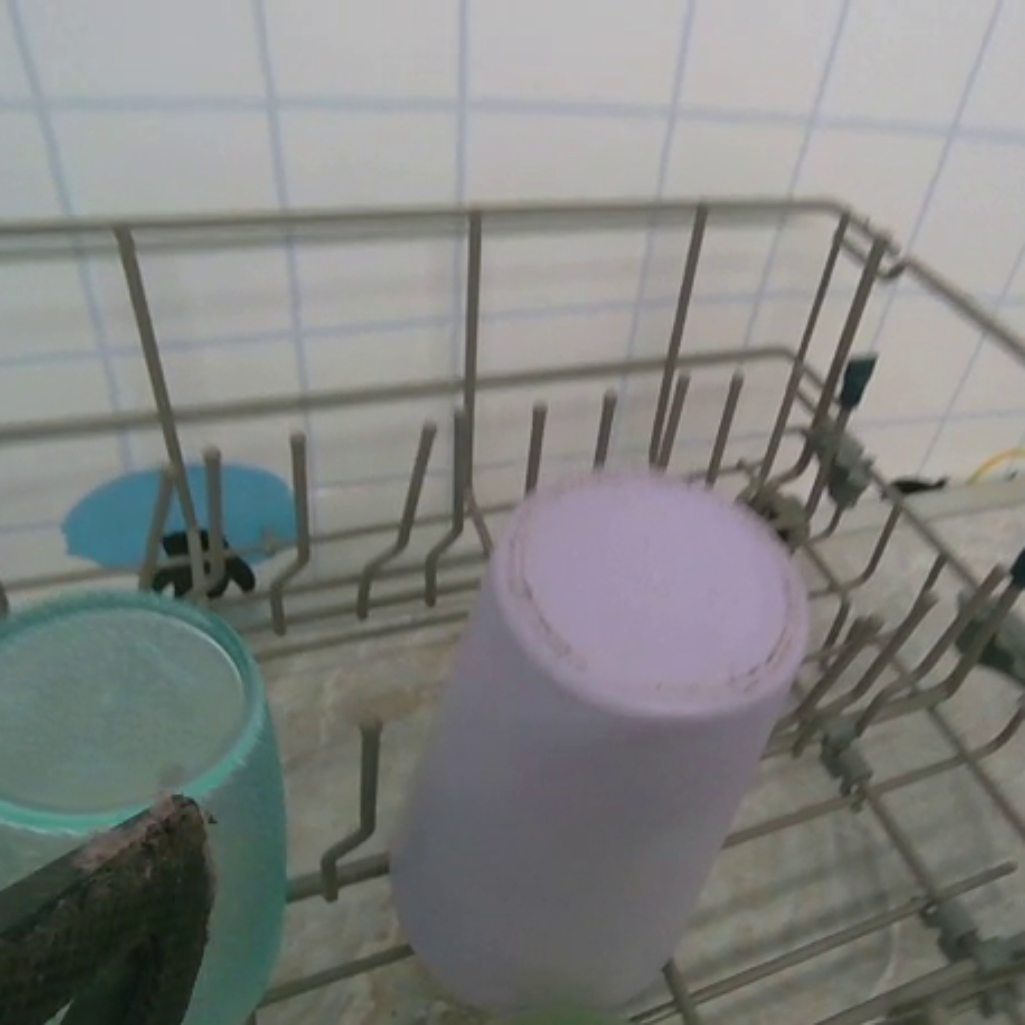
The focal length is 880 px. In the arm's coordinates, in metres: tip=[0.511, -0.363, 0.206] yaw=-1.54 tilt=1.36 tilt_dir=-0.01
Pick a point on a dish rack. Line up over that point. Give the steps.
Dish rack: pixel (379, 580)
Spot straight below the gripper: below the image
Error right in the image ≈ -0.081 m
Error up in the image ≈ 0.232 m
Image right, in the arm's axes = (cos(yaw), sin(yaw)) = (cos(-1.54), sin(-1.54)) = (0.031, -1.000)
Image up, in the arm's axes = (-sin(yaw), cos(yaw)) = (1.000, 0.031)
Move = error right × image right + error up × image up = -0.081 × (0.031, -1.000) + 0.232 × (1.000, 0.031) = (0.229, 0.088) m
New position = tip + move = (0.511, -0.363) + (0.229, 0.088) = (0.740, -0.275) m
Distance to move = √(0.229² + 0.088²) = 0.245 m
Lined up before moving (within 0.02 m)? 0.245 ≥ 0.02, so no
